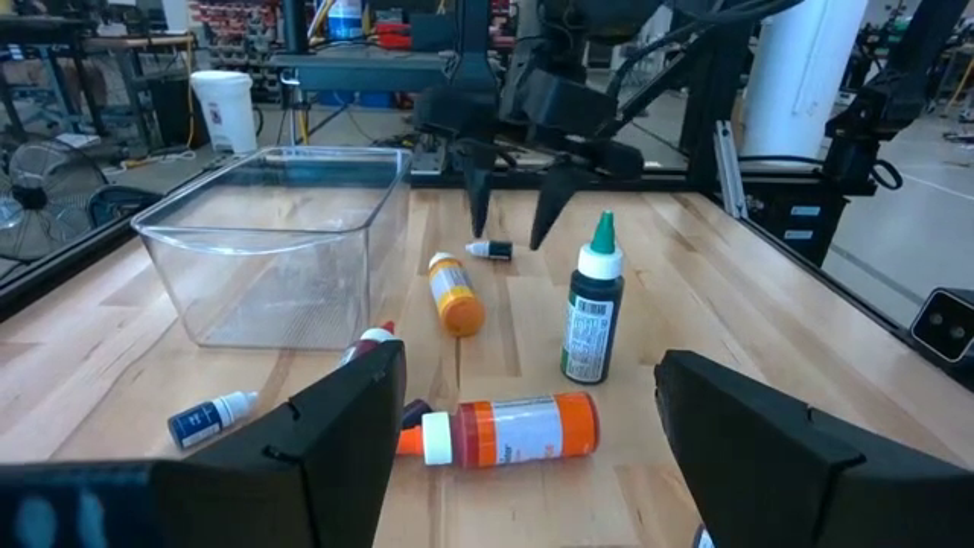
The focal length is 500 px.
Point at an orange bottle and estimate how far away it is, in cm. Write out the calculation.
Position in the image: (519, 431)
Edges: (494, 402), (501, 465)
Span in the image = √((501 − 494)² + (465 − 402)²) = 63 px
Actual span ≈ 3.5 cm
Depth = focal length × actual span ÷ span in the image = 500 × 3.5 ÷ 63 = 27.8 cm
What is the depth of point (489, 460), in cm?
27.8
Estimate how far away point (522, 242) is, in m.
0.579
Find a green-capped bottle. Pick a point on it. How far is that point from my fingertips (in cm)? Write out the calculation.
Where the fingertips would meet: at (537, 366), depth ≈ 11.0 cm
Green-capped bottle: at (597, 279), depth ≈ 32.2 cm
Forward = object depth − fingertip depth = 32.2 − 11.0 = 21.2 cm
Right of the fingertips ≈ 5.9 cm
Down from the fingertips ≈ -2.0 cm
Distance = √(forward² + right² + down²) = √(21.2² + 5.9² + (-2.0)²) = 22.1 cm
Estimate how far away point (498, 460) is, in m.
0.279
